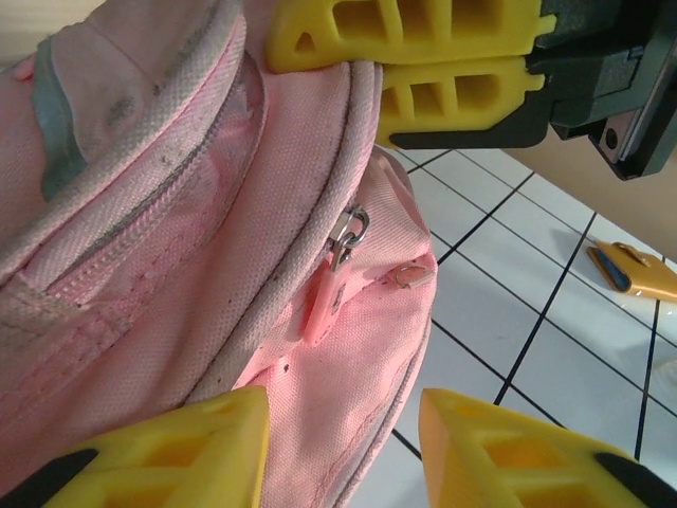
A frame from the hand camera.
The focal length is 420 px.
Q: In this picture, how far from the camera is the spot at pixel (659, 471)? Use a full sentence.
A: Measured from the camera, the spot at pixel (659, 471) is 29.7 cm away.
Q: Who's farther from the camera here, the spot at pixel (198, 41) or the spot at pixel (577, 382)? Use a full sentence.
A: Ranking the spot at pixel (198, 41) and the spot at pixel (577, 382) by depth, the farther comes out as the spot at pixel (577, 382).
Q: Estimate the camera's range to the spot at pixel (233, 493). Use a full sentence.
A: The spot at pixel (233, 493) sits 6.6 cm from the camera.
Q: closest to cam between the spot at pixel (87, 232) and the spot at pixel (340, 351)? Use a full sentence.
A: Looking at the spot at pixel (87, 232) and the spot at pixel (340, 351), what sits nearer the lens is the spot at pixel (87, 232).
